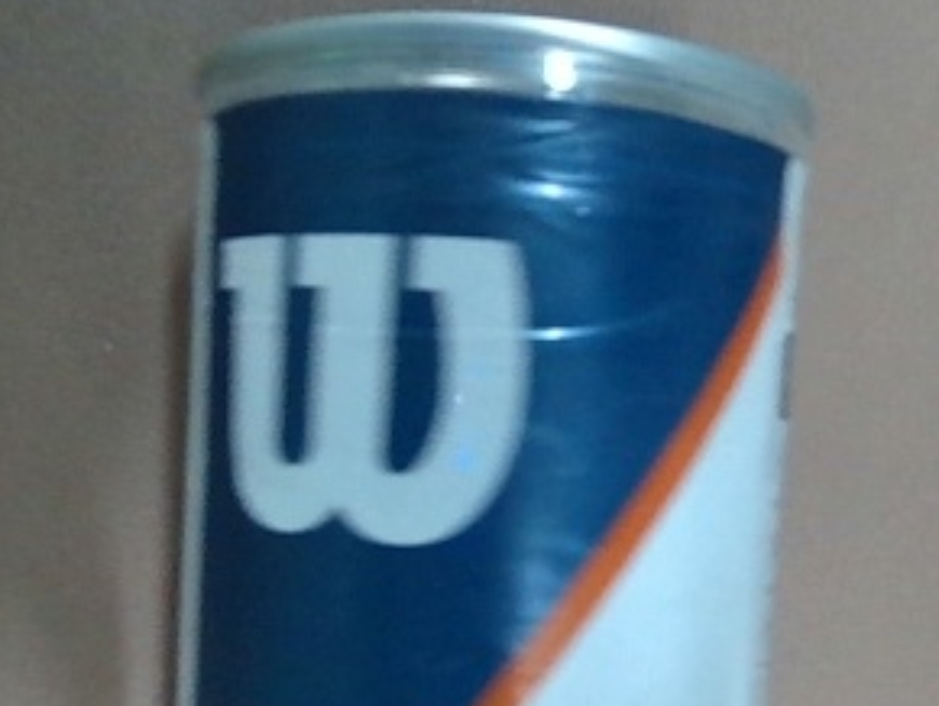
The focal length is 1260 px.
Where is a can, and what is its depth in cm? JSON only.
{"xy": [493, 318], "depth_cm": 12.0}
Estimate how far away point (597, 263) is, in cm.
12.1
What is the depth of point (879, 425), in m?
0.209
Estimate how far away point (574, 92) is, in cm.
11.9
